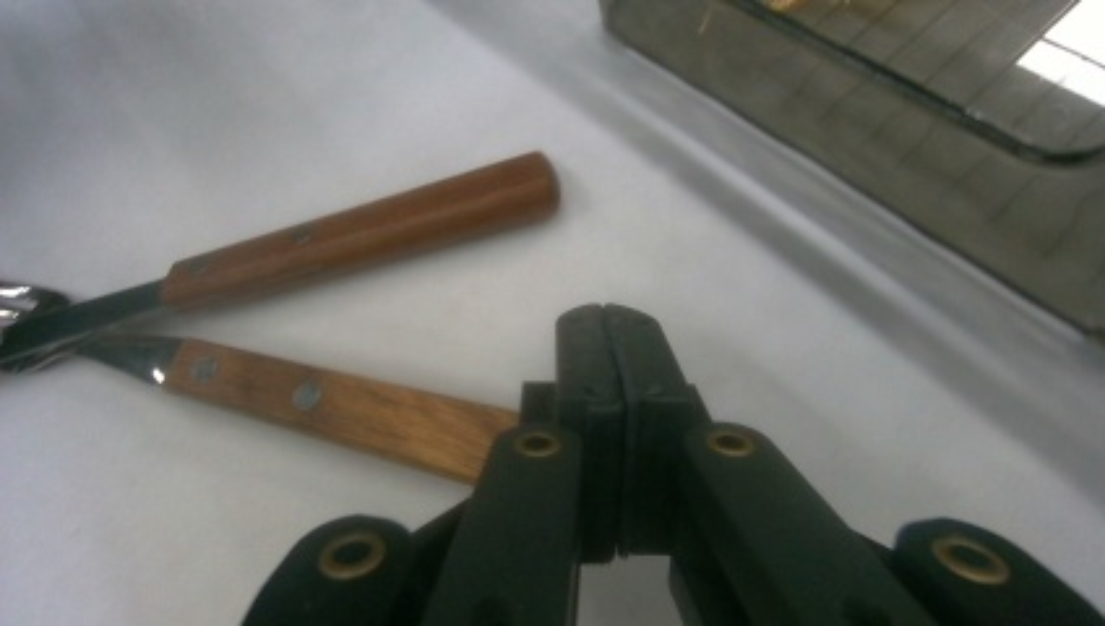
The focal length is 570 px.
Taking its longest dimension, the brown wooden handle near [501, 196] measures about 97 mm.
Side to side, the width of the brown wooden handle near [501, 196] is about 14 mm.
